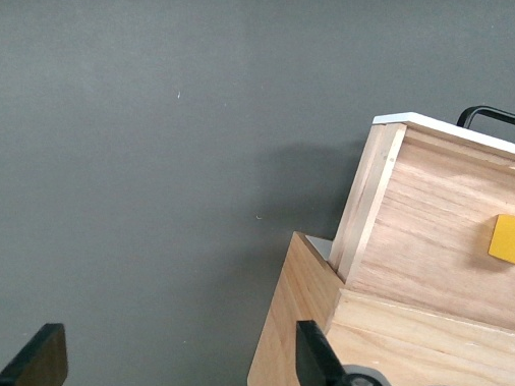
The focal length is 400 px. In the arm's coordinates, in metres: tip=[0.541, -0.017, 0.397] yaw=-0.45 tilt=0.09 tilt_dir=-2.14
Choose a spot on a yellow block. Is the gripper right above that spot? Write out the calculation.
Yellow block: pixel (511, 239)
Spot straight below the gripper: (203, 191)
Gap right in the picture ≈ 0.335 m
Gap up in the picture ≈ -0.035 m
Picture right, in the arm's axes = (cos(yaw), sin(yaw)) = (cos(-0.45), sin(-0.45)) = (0.900, -0.435)
Picture up, in the arm's axes = (-sin(yaw), cos(yaw)) = (0.435, 0.900)
Move = gap right × picture right + gap up × picture up = 0.335 × (0.900, -0.435) + (-0.035) × (0.435, 0.900) = (0.286, -0.177) m
New position = tip + move = (0.541, -0.017) + (0.286, -0.177) = (0.827, -0.194) m
Length of the move = √(0.286² + (-0.177)²) = 0.336 m
Lined up (within 0.02 m)? 0.336 ≥ 0.02, so no
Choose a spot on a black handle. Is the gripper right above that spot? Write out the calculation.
Black handle: pixel (488, 112)
Spot straight below the gripper: (203, 191)
Gap right in the picture ≈ 0.298 m
Gap up in the picture ≈ 0.100 m
Picture right, in the arm's axes = (cos(yaw), sin(yaw)) = (cos(-0.45), sin(-0.45)) = (0.900, -0.435)
Picture up, in the arm's axes = (-sin(yaw), cos(yaw)) = (0.435, 0.900)
Move = gap right × picture right + gap up × picture up = 0.298 × (0.900, -0.435) + 0.100 × (0.435, 0.900) = (0.312, -0.040) m
New position = tip + move = (0.541, -0.017) + (0.312, -0.040) = (0.853, -0.057) m
Length of the move = √(0.312² + (-0.040)²) = 0.315 m
Lined up (within 0.02 m)? 0.315 ≥ 0.02, so no
